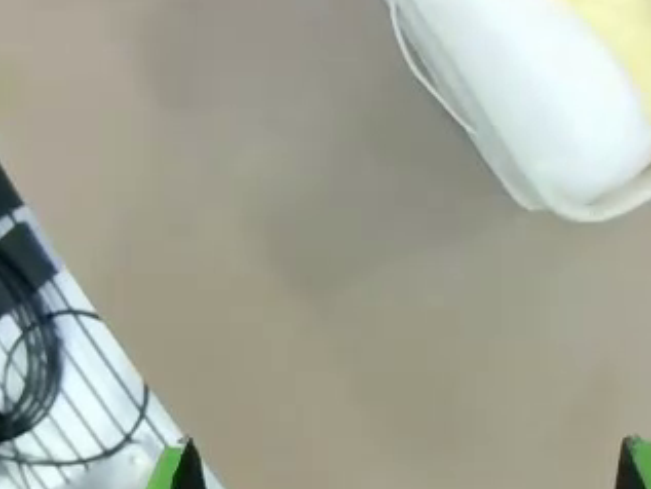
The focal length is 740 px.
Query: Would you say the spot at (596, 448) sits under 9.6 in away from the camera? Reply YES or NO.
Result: NO
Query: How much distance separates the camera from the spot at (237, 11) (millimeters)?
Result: That's 475 mm.
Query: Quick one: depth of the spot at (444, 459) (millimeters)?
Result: The camera is 504 mm from the spot at (444, 459).
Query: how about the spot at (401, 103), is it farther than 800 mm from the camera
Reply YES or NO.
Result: NO
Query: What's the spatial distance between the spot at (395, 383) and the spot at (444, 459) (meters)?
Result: About 0.067 m, straight-line.
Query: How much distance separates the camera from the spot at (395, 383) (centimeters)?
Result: 50.0 cm from the camera.
